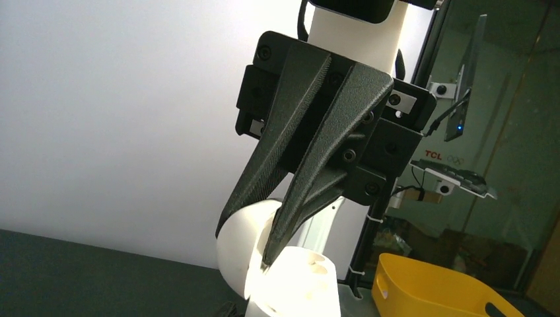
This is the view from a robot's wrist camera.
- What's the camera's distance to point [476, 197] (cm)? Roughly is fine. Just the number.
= 276
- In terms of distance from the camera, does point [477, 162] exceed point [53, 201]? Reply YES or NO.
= YES
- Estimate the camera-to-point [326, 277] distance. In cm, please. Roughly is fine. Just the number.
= 10
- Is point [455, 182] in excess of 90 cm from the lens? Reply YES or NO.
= NO
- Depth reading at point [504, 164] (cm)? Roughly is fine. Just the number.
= 268
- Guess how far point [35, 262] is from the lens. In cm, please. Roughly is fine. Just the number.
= 58
